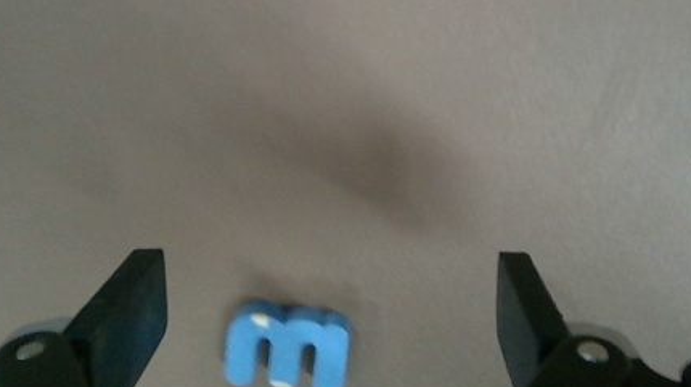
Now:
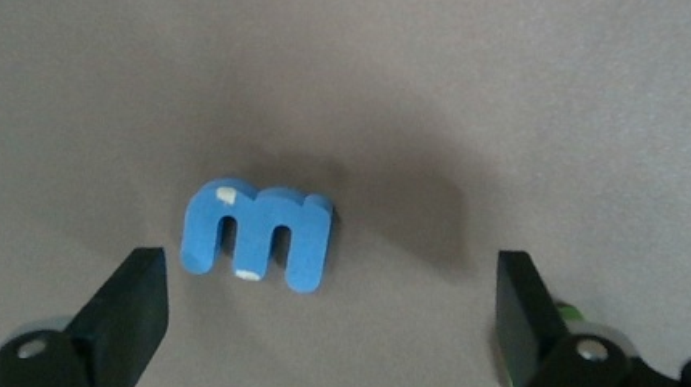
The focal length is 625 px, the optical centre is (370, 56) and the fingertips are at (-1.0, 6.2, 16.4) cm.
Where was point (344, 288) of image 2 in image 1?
out of view
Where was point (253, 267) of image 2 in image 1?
[285, 378]
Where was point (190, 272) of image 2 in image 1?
[234, 384]
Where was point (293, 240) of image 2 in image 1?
[318, 355]
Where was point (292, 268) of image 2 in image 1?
[318, 378]
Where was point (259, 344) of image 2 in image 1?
out of view
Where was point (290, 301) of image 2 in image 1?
out of view
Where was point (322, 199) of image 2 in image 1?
[341, 319]
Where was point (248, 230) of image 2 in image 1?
[280, 349]
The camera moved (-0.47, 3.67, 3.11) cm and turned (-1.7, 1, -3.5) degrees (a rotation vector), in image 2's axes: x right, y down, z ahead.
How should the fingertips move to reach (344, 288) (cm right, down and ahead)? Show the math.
Match in image 1: out of view, so can't triangulate
Depth: about 16.6 cm
Right of the camera = (x - centre x) * depth / focal length = (344 - 370) * 16.6 / 625 = -0.7 cm
Down from the camera = (y - centre y) * depth / focal length = (288 - 56) * 16.6 / 625 = 6.2 cm
From the fingertips = (right, down, depth) - fingertips = (-0.7, 6.2, 16.6) - (-1.0, 6.2, 16.4) = (0.3, 0.0, 0.2) cm
Between the fingers? yes
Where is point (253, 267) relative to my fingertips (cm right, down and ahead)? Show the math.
Match in image 1: (285, 378)
Lens distortion: small
Without the rotation = (285, 378) rotated by (1.7, -1, 3.5) degrees = (256, 350)
Disparity in y = 350 - 267 = 83 px
Pixels from centre = 350 - 56 = 294 px
Depth = (focal length * move down - pixels from centre * move ahead) / disparity = (625 * 3.67 - 294 * 3.11) / 83 = (2293.75 - 914.34) / 83 = 1379.41 / 83 = 16.6 cm
Right of the camera = (x - centre x) * depth / focal length = (253 - 370) * 16.6 / 625 = -3.1 cm
Down from the camera = (y - centre y) * depth / focal length = (267 - 56) * 16.6 / 625 = 5.6 cm
From the fingertips = (right, down, depth) - fingertips = (-3.1, 5.6, 16.6) - (-1.0, 6.2, 16.4) = (-2.1, -0.6, 0.2) cm
Between the fingers? maybe
